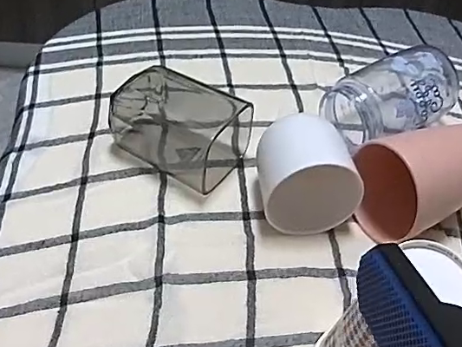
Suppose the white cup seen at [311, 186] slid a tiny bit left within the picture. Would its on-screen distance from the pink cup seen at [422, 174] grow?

yes

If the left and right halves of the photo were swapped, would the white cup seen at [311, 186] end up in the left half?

yes

